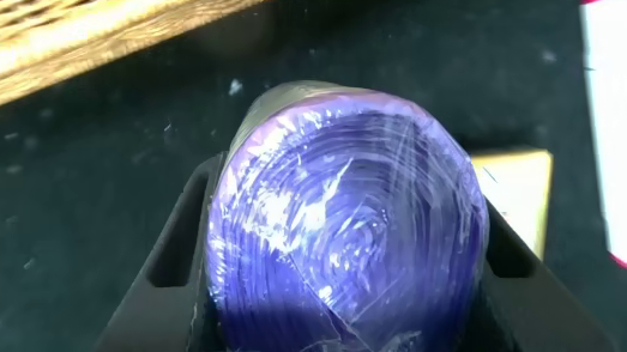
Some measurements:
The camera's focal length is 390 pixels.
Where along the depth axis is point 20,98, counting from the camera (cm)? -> 17.2 centimeters
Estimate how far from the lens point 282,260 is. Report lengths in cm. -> 7.4 centimeters
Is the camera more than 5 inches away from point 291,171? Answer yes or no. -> no
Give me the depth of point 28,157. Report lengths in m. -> 0.179 meters
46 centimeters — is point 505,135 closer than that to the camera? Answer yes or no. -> yes
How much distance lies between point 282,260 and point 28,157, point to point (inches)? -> 6.8 inches
